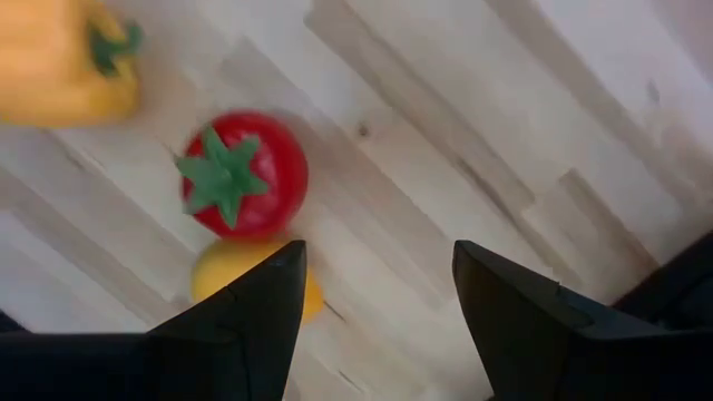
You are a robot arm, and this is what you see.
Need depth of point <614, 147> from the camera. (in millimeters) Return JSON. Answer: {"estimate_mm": 223}
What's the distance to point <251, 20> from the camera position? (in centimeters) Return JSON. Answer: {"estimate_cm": 21.6}
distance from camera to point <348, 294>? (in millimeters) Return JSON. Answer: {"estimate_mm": 258}
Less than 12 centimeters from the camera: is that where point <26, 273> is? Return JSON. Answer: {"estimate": false}
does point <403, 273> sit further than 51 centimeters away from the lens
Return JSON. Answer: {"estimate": false}
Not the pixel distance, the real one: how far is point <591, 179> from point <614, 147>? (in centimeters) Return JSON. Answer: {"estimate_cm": 2.3}
